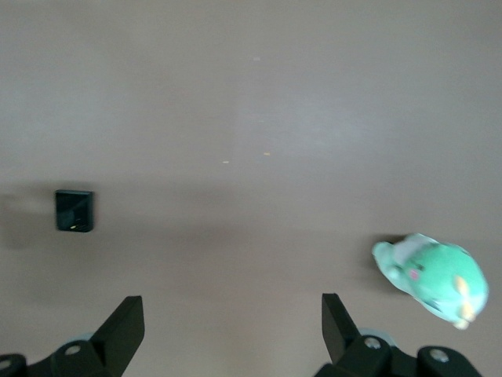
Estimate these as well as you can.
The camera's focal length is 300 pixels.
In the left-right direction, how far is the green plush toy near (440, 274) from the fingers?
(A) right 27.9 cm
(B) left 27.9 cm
A
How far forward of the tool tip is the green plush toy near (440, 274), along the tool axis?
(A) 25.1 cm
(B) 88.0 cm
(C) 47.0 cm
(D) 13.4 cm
A
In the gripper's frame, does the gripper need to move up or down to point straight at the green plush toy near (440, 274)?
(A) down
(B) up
A
